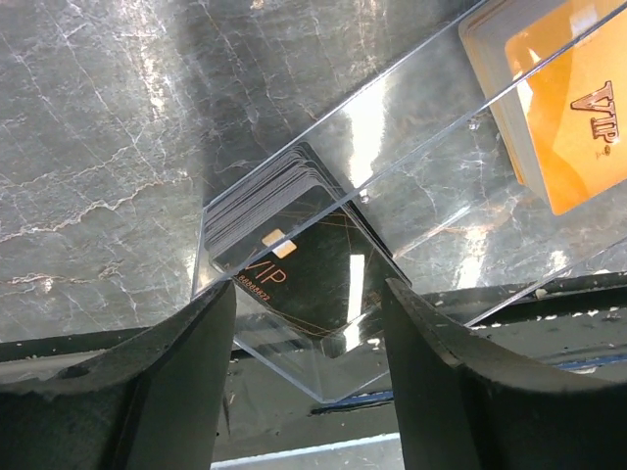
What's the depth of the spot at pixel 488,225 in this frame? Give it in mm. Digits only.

236

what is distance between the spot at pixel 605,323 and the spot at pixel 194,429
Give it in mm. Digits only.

325

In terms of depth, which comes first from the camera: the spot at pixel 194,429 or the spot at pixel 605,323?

spot at pixel 194,429

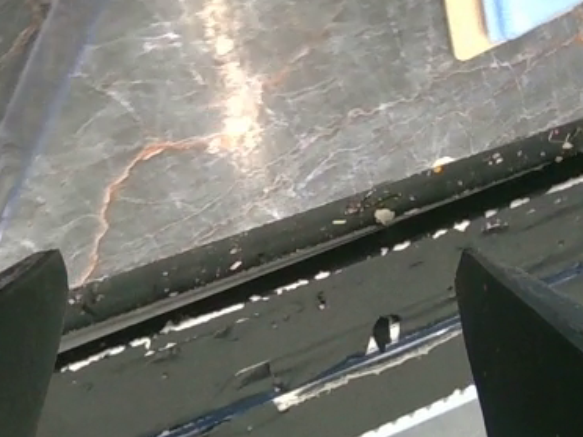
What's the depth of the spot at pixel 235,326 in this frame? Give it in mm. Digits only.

310

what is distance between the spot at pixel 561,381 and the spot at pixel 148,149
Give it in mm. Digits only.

184

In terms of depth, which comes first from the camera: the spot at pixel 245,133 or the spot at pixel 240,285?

spot at pixel 245,133

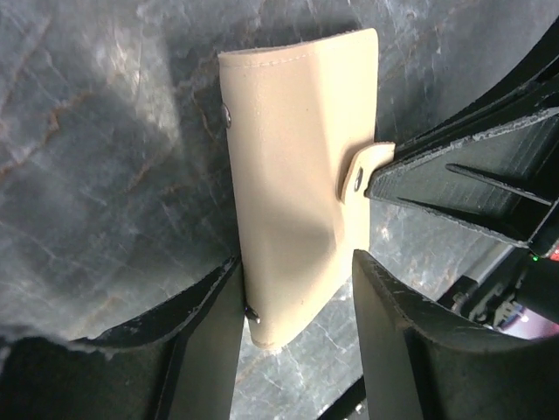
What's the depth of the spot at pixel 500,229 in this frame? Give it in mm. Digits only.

170

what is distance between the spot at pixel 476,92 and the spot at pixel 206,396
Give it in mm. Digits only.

215

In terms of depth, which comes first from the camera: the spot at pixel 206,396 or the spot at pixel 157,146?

spot at pixel 206,396

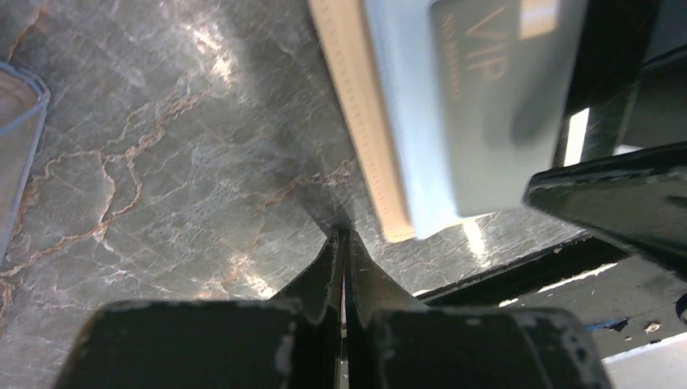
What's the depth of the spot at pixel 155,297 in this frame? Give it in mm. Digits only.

160

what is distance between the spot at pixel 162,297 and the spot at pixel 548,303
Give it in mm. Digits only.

210

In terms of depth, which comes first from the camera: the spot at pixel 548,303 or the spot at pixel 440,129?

spot at pixel 440,129

